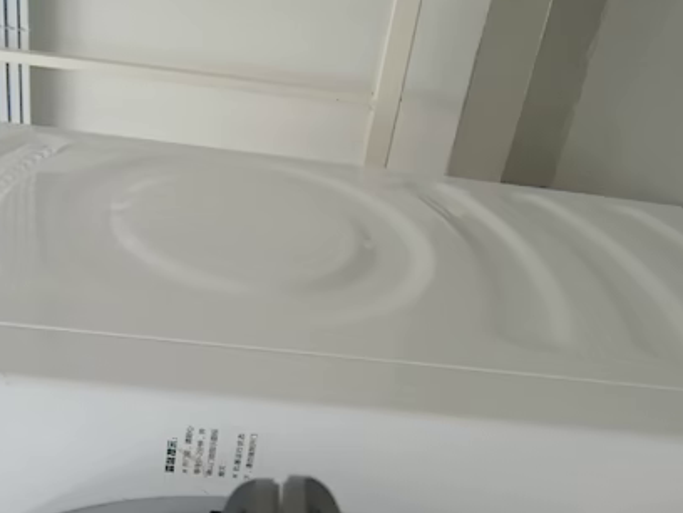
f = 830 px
What depth does the camera see the spot at (511, 295) at (centimeters)? Number only.
Answer:
58.1
Roughly how much farther back than the spot at (600, 492) is the spot at (350, 49) (centimeters)? Number only.
Answer:
91.3
The spot at (419, 299) or the spot at (606, 111): which one is nearer the camera?
Answer:
spot at (419, 299)
